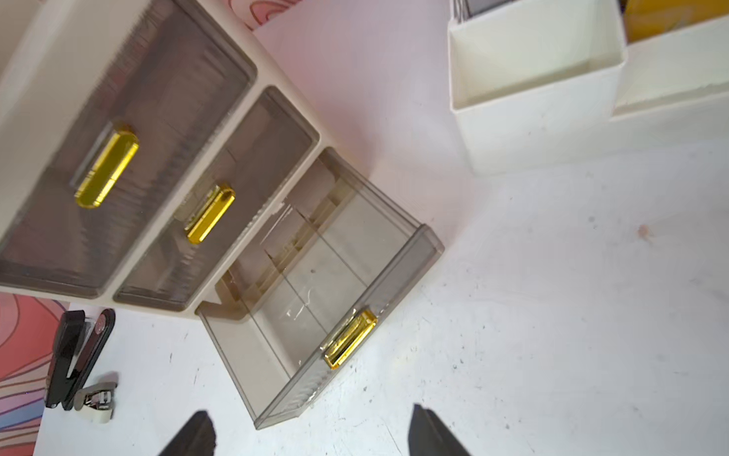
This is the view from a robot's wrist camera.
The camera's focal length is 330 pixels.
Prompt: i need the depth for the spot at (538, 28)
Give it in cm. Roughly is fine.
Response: 25 cm, roughly.

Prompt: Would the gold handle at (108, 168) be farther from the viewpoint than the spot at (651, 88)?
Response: No.

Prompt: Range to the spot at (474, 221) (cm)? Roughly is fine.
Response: Roughly 30 cm from the viewpoint.

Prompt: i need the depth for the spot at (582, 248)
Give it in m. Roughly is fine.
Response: The spot at (582, 248) sits about 0.26 m away.

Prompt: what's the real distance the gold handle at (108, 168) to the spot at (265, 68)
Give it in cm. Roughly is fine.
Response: Approximately 11 cm.

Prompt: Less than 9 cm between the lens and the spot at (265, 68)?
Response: No.

